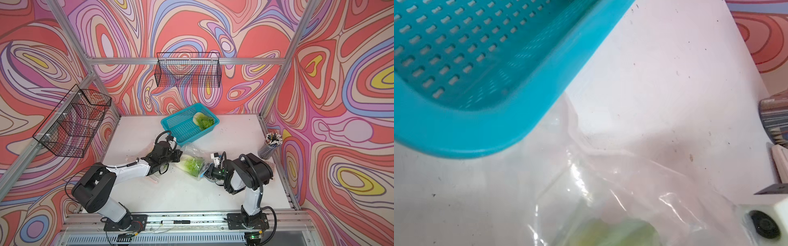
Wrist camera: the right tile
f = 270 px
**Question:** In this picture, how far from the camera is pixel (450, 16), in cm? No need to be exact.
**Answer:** 19 centimeters

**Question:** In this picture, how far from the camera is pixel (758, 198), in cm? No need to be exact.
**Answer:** 22 centimeters

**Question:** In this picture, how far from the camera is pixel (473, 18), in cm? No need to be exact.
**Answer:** 21 centimeters

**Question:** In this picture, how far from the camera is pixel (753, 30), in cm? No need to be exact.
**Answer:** 65 centimeters

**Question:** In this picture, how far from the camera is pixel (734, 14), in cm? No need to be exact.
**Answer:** 68 centimeters

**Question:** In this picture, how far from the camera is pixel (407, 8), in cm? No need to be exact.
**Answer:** 17 centimeters

